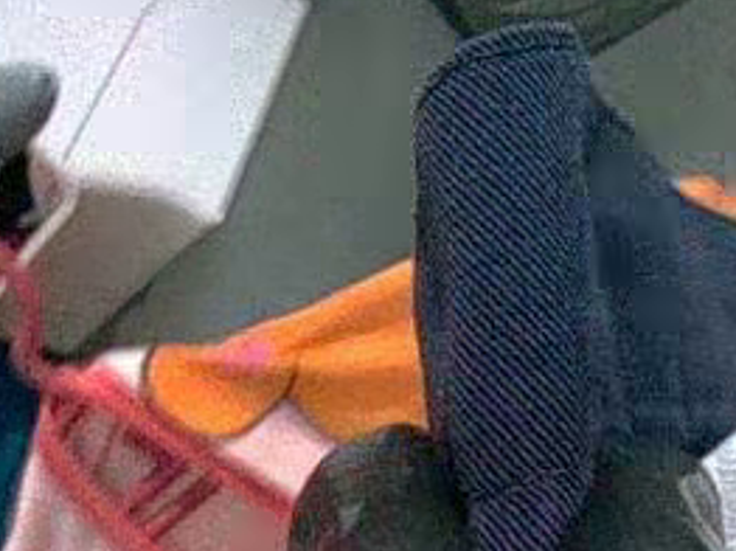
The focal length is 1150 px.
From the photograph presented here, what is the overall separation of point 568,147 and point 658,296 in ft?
0.095

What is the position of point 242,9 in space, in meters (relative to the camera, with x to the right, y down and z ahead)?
(-0.109, -0.231, 1.048)

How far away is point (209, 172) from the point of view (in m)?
0.936

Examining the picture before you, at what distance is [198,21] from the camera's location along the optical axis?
100.3 cm

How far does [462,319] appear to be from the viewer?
0.089 m

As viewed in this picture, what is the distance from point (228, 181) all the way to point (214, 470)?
0.593m

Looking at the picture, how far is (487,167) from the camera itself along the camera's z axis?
9.0cm

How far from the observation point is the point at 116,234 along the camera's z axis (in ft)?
3.033

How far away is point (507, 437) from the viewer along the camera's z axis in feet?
0.276

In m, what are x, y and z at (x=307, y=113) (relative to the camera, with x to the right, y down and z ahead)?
(-0.050, -0.133, 0.980)

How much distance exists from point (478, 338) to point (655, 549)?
0.023 meters

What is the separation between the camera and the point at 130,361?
0.376 m

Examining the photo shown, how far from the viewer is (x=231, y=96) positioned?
99.0 centimetres

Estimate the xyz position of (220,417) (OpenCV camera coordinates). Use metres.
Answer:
(-0.048, 0.046, 0.370)

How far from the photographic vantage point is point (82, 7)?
0.926 metres
